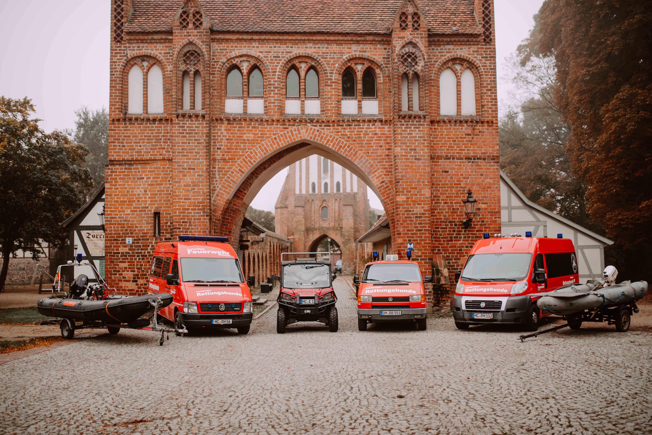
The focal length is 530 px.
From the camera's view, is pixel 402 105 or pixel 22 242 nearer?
pixel 402 105

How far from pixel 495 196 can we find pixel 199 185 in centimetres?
910

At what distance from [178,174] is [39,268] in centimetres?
2857

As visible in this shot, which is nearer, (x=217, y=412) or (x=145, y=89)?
(x=217, y=412)

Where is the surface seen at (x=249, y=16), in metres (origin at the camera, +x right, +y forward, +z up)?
(-2.43, 16.72, 6.36)

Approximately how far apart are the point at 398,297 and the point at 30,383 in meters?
7.43

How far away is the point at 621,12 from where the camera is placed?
2017 centimetres

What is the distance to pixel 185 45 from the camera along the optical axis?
624 inches

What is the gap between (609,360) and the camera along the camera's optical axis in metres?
7.54

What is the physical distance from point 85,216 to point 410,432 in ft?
63.0

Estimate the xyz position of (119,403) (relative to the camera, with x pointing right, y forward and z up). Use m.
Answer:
(-2.20, 5.64, -1.99)

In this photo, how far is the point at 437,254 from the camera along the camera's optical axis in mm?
16266

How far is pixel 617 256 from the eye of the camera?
2562 cm

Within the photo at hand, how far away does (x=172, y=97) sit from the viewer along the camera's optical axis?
16125mm

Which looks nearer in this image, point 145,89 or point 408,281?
point 408,281

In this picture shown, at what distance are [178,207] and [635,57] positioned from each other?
18016 mm

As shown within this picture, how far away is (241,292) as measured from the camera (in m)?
11.7

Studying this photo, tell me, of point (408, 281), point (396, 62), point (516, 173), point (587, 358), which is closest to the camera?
point (587, 358)

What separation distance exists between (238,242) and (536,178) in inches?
672

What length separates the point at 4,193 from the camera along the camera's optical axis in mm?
18594

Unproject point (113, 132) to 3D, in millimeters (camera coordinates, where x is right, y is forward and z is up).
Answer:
(-6463, 16047, 2593)

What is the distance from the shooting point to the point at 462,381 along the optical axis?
255 inches

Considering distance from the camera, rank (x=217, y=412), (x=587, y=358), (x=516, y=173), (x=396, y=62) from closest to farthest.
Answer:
(x=217, y=412) → (x=587, y=358) → (x=396, y=62) → (x=516, y=173)
